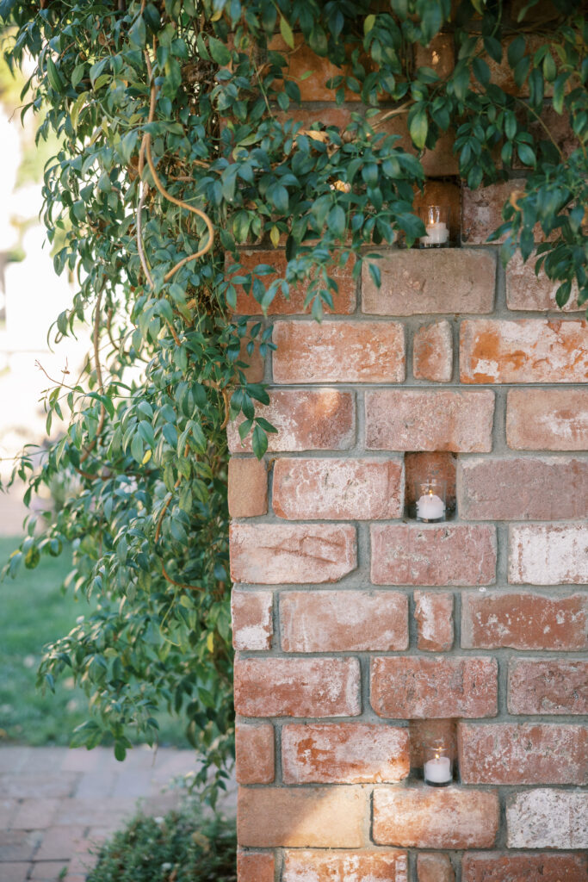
The z-distance from the camera to the red brick seen at x=338, y=352 is 1.87 meters.
The z-distance from the camera to the point at x=584, y=668 is 1.91 meters.
The z-distance from the camera to the point at x=287, y=135 is 1.76 meters.
The z-distance from the camera to the point at x=504, y=543 is 1.90 meters.
The z-distance from the camera to the point at x=283, y=3 is 1.68 meters.
The 3D distance between the point at x=287, y=135 and the red brick seen at x=338, y=352 comes to 0.34 meters.
The point at x=283, y=3 lies at a distance from the point at x=504, y=543 of about 0.89 meters.
